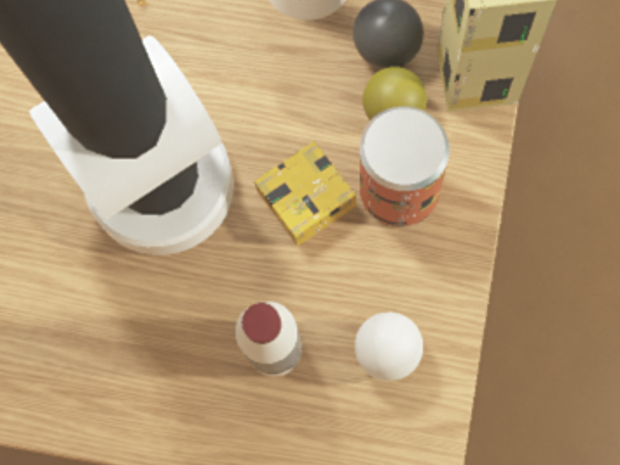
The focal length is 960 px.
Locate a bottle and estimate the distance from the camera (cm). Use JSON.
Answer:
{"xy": [269, 338], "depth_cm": 73.0}

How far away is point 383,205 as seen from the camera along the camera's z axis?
0.826 m

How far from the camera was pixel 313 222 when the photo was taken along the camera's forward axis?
0.851 meters

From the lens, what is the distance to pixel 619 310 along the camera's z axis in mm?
1609

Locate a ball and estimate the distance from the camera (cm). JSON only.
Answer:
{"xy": [388, 32], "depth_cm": 86.5}

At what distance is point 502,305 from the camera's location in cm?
162.3

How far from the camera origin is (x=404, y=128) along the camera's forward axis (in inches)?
31.03

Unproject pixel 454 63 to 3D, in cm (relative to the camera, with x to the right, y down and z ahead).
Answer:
(12.6, -14.6, 82.7)

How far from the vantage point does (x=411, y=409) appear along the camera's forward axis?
83.1cm

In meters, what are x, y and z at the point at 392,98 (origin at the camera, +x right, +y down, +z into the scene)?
(0.074, -0.119, 0.854)

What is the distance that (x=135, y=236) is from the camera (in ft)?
2.796

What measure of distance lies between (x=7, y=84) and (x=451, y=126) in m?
0.426

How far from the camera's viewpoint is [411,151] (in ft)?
2.566
